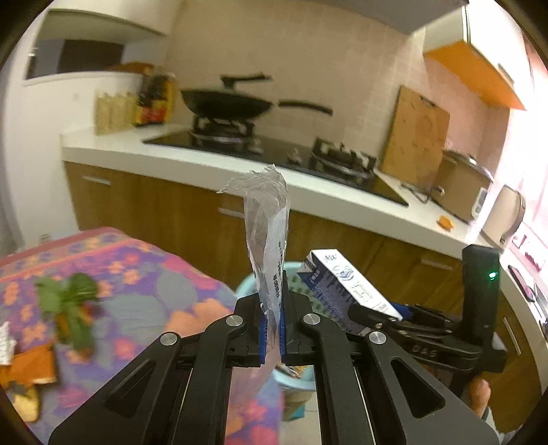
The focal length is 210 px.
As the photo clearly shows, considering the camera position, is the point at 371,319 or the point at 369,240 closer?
the point at 371,319

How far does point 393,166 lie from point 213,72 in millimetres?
930

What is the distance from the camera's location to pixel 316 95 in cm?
77.2

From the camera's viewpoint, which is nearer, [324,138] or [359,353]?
[359,353]

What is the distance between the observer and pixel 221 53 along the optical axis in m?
0.70

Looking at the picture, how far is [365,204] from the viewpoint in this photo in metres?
0.38

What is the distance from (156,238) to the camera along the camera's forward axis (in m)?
0.52

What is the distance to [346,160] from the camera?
0.60m

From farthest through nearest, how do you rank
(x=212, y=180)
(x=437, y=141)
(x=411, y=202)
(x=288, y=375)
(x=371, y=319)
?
(x=437, y=141) > (x=411, y=202) > (x=212, y=180) > (x=288, y=375) > (x=371, y=319)

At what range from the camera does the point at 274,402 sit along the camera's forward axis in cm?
16.6

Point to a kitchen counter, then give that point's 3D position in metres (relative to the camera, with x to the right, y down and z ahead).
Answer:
(212, 160), at (-0.127, -0.136, 0.406)

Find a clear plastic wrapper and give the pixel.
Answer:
(269, 240)

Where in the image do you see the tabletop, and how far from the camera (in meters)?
[144, 274], 0.256 meters

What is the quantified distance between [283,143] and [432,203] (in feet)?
2.05

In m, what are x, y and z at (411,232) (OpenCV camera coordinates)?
(0.303, 0.013, 0.395)

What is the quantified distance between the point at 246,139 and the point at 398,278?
62.0 cm

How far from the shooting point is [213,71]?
752mm

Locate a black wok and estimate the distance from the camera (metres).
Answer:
[229,103], 0.508 metres

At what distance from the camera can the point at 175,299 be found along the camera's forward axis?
0.24 metres

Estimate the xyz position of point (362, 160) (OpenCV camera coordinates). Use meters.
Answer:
(0.296, -0.223, 0.632)

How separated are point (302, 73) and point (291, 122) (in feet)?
0.78
